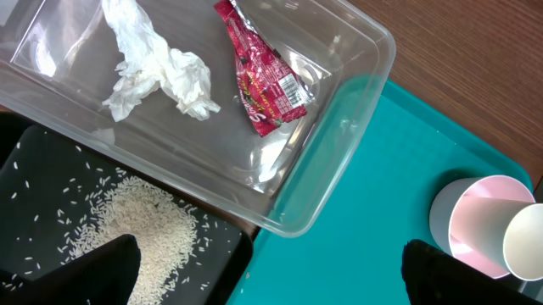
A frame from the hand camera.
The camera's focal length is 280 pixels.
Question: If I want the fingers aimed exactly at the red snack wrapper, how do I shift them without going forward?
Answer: 3 mm right, 0 mm up

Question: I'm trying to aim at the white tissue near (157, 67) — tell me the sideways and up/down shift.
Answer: 99 mm left, 35 mm up

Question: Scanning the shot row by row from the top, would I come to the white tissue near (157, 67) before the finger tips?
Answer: yes

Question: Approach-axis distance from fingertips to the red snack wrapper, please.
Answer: 209 mm

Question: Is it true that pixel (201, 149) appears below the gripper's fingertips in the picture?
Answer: no

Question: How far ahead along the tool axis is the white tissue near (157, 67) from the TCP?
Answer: 176 mm

